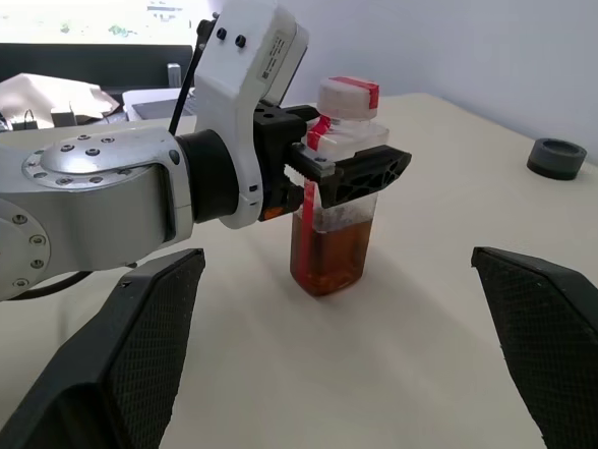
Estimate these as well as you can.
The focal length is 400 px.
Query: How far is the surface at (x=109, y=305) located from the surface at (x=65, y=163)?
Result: about 12.8 centimeters
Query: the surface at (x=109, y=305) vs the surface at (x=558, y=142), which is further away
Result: the surface at (x=558, y=142)
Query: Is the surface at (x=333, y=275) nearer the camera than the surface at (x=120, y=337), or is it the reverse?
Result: the surface at (x=120, y=337)
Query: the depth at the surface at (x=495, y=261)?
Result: about 9.3 centimeters
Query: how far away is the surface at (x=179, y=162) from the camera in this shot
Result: about 18.5 centimeters
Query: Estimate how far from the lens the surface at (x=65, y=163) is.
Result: about 17.2 centimeters
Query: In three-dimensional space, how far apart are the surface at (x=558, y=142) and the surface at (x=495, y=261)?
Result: about 56.5 centimeters
